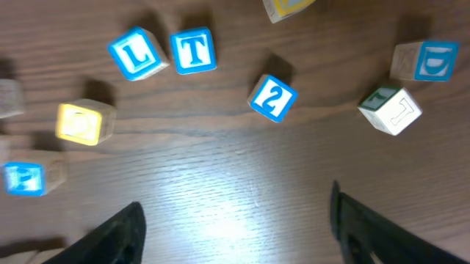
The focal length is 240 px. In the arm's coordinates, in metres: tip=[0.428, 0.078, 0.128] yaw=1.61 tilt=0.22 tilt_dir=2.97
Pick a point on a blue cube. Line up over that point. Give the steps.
Blue cube: pixel (192, 41)
Where the gripper would land: (226, 136)
Error right in the image ≈ -0.027 m
Error up in the image ≈ 0.082 m
Image right, in the arm's axes = (cos(yaw), sin(yaw)) = (cos(1.61), sin(1.61)) = (-0.039, 0.999)
Image up, in the arm's axes = (-sin(yaw), cos(yaw)) = (-0.999, -0.039)
Move = error right · image right + error up · image up = -0.027 · (-0.039, 0.999) + 0.082 · (-0.999, -0.039) = (-0.081, -0.030) m
New position = tip + move = (0.428, 0.078) + (-0.081, -0.030) = (0.347, 0.048) m
Distance to move = √((-0.081)² + (-0.030)²) = 0.086 m
Lined up before moving (within 0.02 m)? 0.086 ≥ 0.02, so no
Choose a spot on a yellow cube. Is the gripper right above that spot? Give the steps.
Yellow cube: pixel (87, 116)
Where the gripper would land: (226, 136)
Error right in the image ≈ -0.111 m
Error up in the image ≈ 0.025 m
Image right, in the arm's axes = (cos(yaw), sin(yaw)) = (cos(1.61), sin(1.61)) = (-0.039, 0.999)
Image up, in the arm's axes = (-sin(yaw), cos(yaw)) = (-0.999, -0.039)
Move = error right · image right + error up · image up = -0.111 · (-0.039, 0.999) + 0.025 · (-0.999, -0.039) = (-0.021, -0.112) m
New position = tip + move = (0.428, 0.078) + (-0.021, -0.112) = (0.407, -0.034) m
Distance to move = √((-0.021)² + (-0.112)²) = 0.114 m
Lined up (within 0.02 m)? 0.114 ≥ 0.02, so no
